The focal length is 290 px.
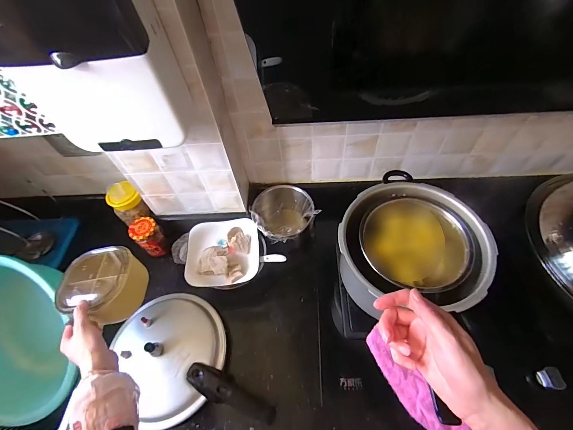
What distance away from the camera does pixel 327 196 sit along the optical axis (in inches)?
30.77

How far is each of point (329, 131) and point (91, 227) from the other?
2.414 feet

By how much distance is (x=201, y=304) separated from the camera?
0.670m

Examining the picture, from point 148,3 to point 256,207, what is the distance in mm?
464

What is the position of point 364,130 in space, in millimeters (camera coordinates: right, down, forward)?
(171, -185, 627)

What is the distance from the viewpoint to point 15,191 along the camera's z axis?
66.9cm

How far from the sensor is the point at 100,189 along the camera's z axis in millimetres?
780

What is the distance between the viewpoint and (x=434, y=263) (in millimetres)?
553

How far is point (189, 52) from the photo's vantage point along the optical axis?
404 millimetres

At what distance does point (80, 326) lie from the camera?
1.529 feet

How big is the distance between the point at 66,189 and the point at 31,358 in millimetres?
444

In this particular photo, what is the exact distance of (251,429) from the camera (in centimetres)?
56.4

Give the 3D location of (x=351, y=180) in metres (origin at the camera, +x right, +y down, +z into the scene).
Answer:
(0.172, -0.090, 0.756)

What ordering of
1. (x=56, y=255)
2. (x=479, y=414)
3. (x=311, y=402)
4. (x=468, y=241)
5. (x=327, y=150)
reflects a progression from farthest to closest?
1. (x=56, y=255)
2. (x=327, y=150)
3. (x=311, y=402)
4. (x=468, y=241)
5. (x=479, y=414)

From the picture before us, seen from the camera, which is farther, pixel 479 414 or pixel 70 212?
pixel 70 212

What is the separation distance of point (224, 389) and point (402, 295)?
421 millimetres

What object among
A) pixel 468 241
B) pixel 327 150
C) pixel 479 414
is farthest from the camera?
pixel 327 150

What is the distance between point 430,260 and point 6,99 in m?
0.766

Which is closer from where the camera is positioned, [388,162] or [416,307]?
[416,307]

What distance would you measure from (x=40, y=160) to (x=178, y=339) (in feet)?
1.739

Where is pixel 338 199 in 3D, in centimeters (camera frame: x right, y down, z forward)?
(14.1, -4.3, 77.8)

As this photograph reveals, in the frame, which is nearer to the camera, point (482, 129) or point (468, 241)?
point (468, 241)

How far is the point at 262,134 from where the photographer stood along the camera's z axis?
0.644 metres
